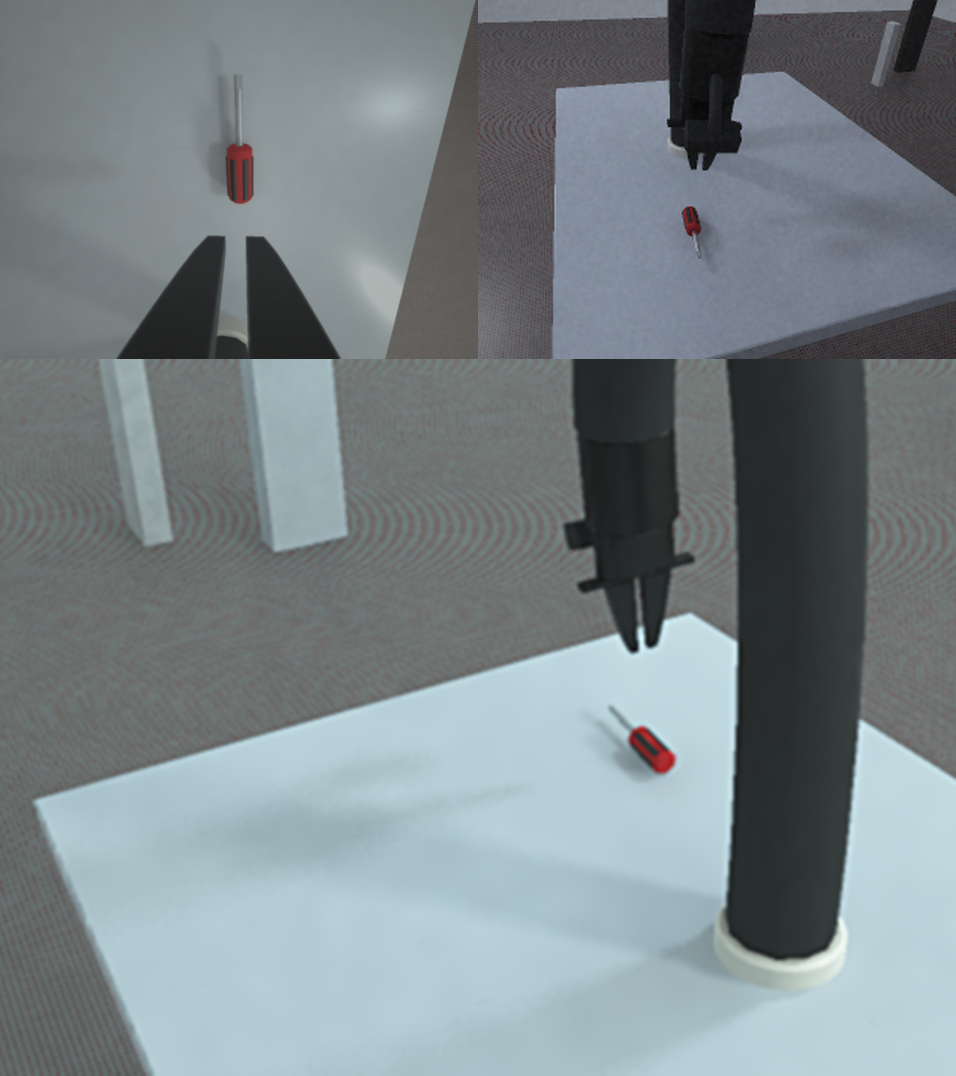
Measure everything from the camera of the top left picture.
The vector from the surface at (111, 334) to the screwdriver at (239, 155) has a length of three hundred millimetres.
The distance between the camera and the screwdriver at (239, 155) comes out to one hundred sixty-three millimetres.
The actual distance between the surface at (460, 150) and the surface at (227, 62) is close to one thousand two hundred sixty-six millimetres.
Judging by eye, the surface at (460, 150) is nine hundred nine millimetres from the camera.
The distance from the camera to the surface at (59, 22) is one hundred forty millimetres.
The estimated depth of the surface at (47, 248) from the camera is two hundred eight millimetres.
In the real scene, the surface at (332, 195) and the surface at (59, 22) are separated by two hundred sixty-eight millimetres, point to point.
